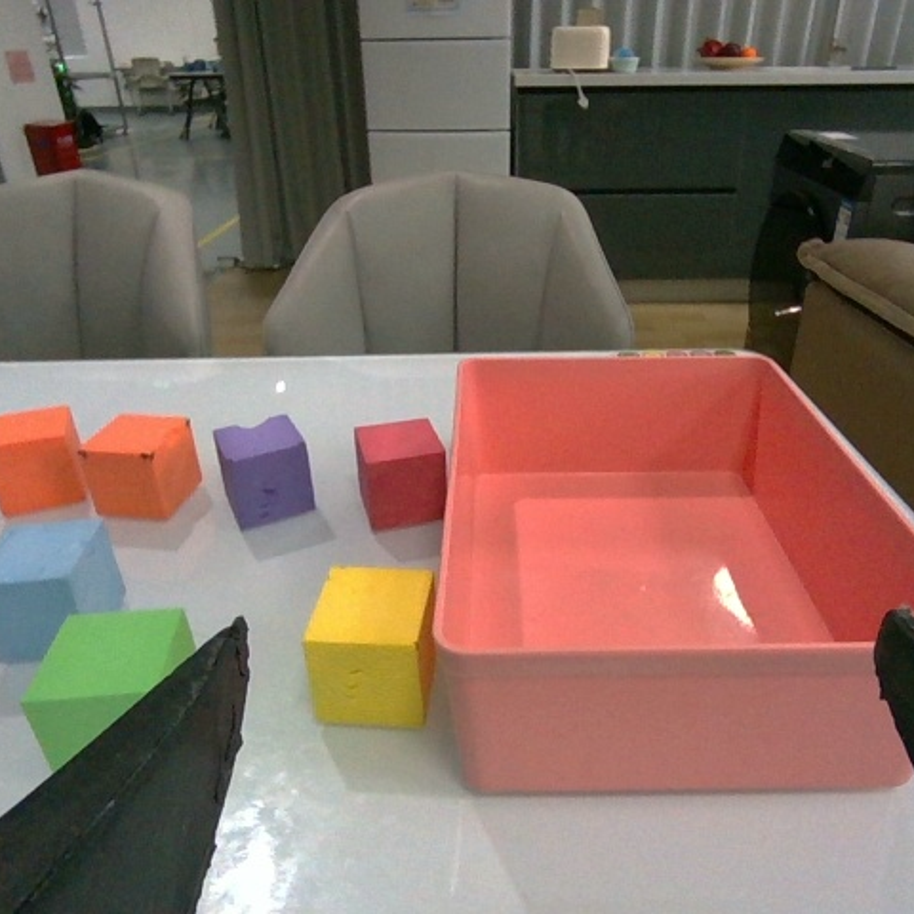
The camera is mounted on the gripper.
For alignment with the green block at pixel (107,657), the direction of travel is left.
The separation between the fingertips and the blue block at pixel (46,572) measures 42 cm.
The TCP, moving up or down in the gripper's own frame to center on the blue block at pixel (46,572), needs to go 20 cm down.
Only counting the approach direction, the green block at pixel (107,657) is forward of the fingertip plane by 20 cm.
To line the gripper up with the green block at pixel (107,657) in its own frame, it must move 20 cm down.
